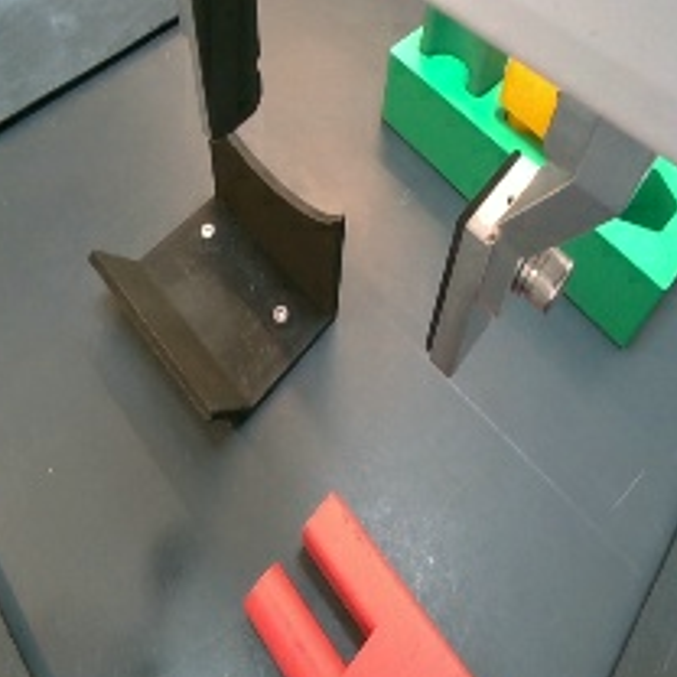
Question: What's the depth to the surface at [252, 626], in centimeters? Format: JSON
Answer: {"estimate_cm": 26.1}

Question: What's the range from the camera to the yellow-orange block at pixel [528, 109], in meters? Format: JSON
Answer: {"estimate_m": 0.340}

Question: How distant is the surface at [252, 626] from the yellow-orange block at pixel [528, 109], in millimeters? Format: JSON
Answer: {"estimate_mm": 294}

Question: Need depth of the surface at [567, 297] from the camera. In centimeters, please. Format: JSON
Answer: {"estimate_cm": 36.4}

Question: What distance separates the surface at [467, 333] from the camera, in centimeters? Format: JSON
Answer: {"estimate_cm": 12.9}

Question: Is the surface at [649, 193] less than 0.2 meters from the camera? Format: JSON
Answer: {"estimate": false}

